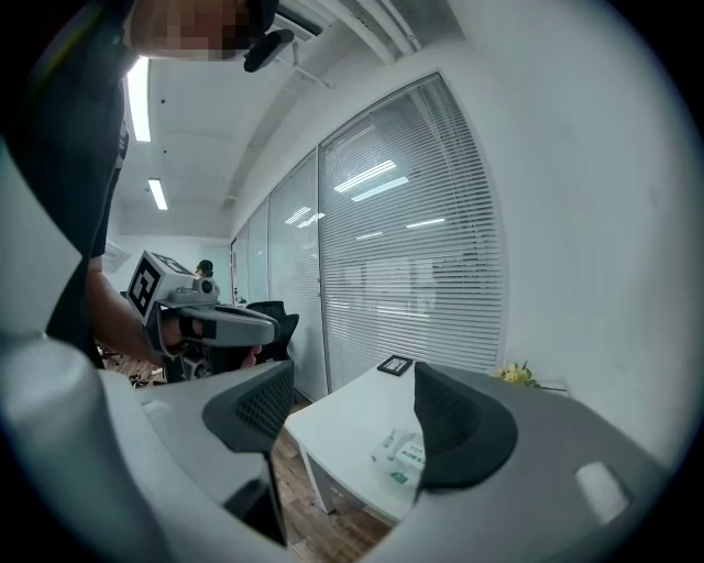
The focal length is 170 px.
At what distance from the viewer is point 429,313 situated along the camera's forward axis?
0.75m

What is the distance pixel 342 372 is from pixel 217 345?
48.78 inches

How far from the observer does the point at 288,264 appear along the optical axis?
169.0 centimetres

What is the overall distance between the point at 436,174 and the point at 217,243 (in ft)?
19.39

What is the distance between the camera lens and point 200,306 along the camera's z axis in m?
0.17

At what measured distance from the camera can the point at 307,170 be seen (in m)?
1.44

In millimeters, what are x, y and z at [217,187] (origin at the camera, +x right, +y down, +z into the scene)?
(-3478, -2406, 3276)

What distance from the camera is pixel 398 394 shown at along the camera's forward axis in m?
0.54

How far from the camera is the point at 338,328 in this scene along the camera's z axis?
3.956 feet

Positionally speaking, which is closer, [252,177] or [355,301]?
[355,301]

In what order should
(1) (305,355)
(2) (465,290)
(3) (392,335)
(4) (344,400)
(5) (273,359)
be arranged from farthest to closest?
1. (1) (305,355)
2. (5) (273,359)
3. (3) (392,335)
4. (2) (465,290)
5. (4) (344,400)

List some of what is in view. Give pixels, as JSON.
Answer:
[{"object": "pack", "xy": [402, 453]}]

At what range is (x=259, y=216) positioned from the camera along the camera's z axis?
8.119ft

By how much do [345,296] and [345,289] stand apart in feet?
0.15

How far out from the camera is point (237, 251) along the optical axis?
3.93 meters

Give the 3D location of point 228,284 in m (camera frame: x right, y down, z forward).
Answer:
(-3.936, 0.117, 4.600)

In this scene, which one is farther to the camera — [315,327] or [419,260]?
[315,327]

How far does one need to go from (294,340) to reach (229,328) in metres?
1.75
